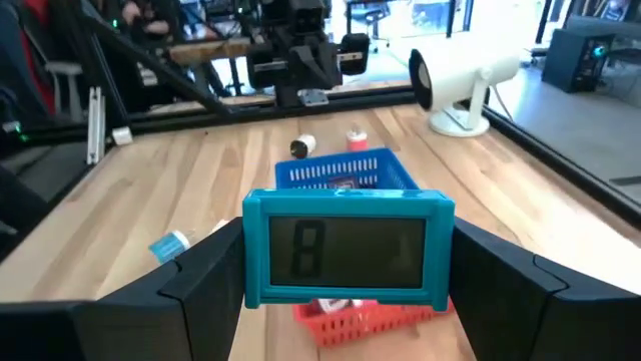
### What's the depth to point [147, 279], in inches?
2.6 in

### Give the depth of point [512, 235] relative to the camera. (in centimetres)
36.5 cm

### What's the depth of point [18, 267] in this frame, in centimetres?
38.0 cm

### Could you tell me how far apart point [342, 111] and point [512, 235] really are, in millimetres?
436 mm

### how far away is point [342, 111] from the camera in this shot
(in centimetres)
71.1 cm

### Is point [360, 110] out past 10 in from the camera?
Yes

